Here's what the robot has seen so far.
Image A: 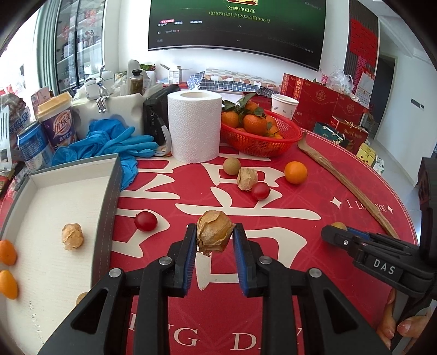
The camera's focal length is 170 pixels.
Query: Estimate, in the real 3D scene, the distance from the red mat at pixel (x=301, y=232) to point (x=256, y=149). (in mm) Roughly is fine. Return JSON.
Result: {"value_mm": 146}
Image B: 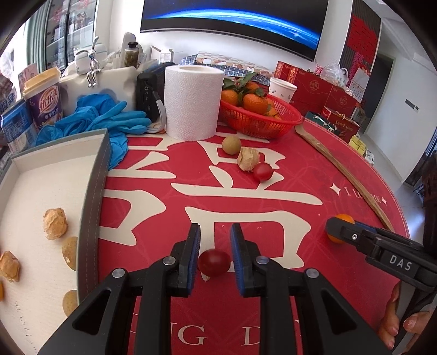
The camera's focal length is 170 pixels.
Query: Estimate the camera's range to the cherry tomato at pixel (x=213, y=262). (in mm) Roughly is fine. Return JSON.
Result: {"value_mm": 106}
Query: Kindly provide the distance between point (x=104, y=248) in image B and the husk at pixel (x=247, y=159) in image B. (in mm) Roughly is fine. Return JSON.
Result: {"value_mm": 174}
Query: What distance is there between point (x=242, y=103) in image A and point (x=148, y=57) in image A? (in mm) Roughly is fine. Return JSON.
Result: {"value_mm": 1864}
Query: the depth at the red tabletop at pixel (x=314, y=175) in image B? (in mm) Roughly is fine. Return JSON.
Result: {"value_mm": 226}
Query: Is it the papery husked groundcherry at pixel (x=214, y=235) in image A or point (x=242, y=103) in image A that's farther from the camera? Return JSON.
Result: {"value": "point (x=242, y=103) in image A"}
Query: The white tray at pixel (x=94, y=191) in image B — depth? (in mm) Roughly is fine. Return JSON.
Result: {"value_mm": 120}
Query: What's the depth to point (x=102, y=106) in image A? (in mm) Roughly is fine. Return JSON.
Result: {"value_mm": 214}
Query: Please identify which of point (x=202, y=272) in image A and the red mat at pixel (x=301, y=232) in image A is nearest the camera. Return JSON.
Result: {"value": "point (x=202, y=272) in image A"}
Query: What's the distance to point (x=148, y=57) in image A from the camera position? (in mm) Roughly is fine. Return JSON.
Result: {"value_mm": 1356}
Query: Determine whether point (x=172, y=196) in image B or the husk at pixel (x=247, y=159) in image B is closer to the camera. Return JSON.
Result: {"value": "point (x=172, y=196) in image B"}
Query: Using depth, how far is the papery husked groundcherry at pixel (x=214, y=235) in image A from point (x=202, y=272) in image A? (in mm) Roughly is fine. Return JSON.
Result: {"value_mm": 57}
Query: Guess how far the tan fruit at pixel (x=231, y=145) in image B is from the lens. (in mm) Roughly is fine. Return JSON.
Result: {"value_mm": 206}
